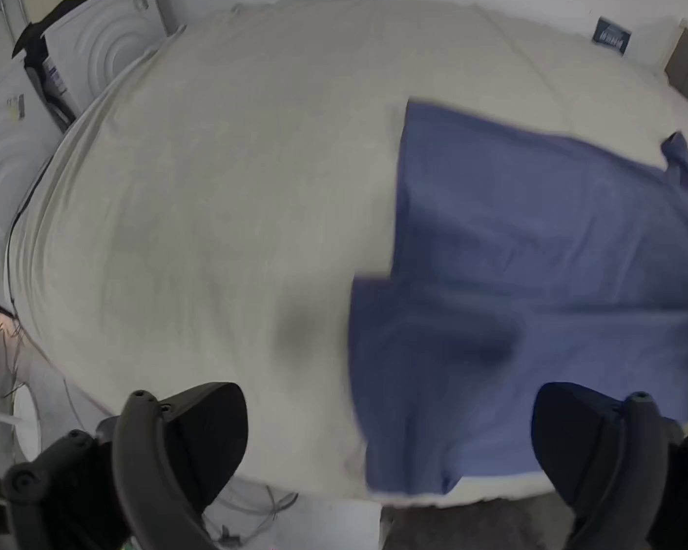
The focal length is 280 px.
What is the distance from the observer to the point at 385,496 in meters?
0.15

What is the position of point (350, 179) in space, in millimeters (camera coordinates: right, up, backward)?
(4, 84, -237)

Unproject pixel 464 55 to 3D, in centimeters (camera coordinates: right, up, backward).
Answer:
(18.3, 35.5, -32.3)

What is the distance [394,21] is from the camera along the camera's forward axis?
409 mm

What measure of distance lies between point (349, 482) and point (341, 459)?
0.02 metres

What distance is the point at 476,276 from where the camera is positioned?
0.622 feet

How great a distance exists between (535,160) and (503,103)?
106mm

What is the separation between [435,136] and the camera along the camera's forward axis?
0.24 meters

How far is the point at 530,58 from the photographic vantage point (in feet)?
1.06

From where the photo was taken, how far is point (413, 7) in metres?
0.47

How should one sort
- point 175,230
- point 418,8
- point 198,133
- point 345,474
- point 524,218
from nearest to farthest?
point 345,474, point 524,218, point 175,230, point 198,133, point 418,8

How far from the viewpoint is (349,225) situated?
219 mm

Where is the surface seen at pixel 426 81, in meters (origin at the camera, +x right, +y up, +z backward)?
(0.100, 0.253, -0.291)

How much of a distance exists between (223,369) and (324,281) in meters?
0.10

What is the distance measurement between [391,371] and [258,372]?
0.301 ft

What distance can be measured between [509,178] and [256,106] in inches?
12.24

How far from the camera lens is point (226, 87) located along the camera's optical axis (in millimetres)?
341

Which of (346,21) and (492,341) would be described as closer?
(492,341)

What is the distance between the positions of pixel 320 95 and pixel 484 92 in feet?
0.70

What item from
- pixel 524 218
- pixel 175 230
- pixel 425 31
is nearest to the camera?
pixel 524 218

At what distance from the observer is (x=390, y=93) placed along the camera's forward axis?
0.28 metres

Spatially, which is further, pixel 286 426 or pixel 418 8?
pixel 418 8

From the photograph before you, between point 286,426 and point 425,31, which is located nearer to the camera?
point 286,426
